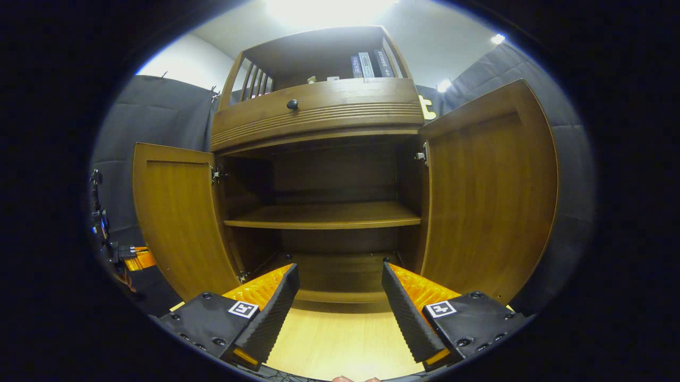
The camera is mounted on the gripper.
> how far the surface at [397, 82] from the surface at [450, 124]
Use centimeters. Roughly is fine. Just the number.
20
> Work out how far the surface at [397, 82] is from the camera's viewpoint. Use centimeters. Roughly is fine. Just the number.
28
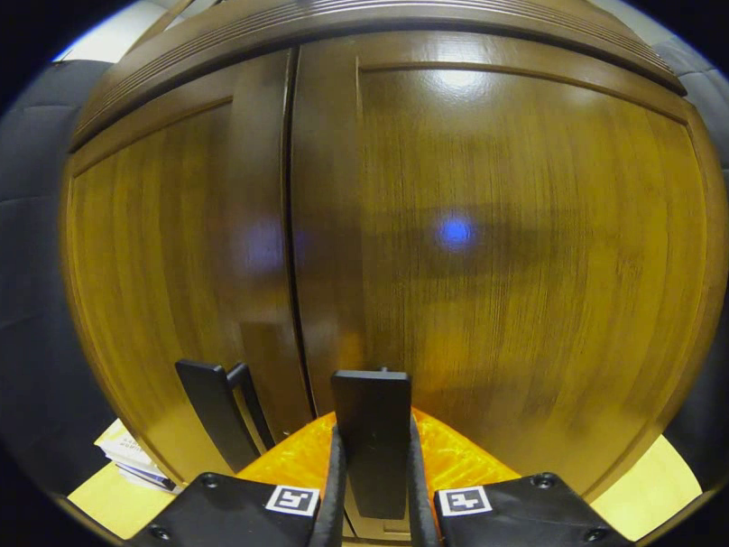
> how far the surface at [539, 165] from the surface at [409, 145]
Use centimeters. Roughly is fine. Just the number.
6
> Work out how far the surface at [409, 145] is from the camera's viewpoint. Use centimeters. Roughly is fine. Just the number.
11
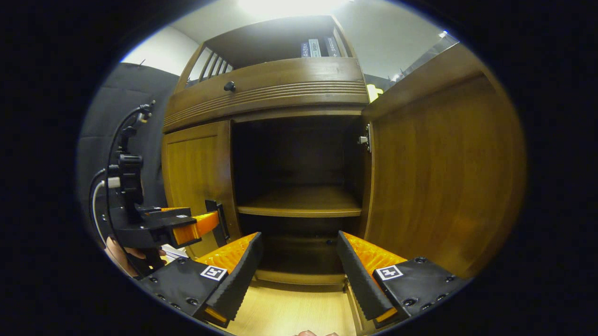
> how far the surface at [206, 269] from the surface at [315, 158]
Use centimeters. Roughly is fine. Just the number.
53
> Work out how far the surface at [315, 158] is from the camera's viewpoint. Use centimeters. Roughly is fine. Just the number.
57
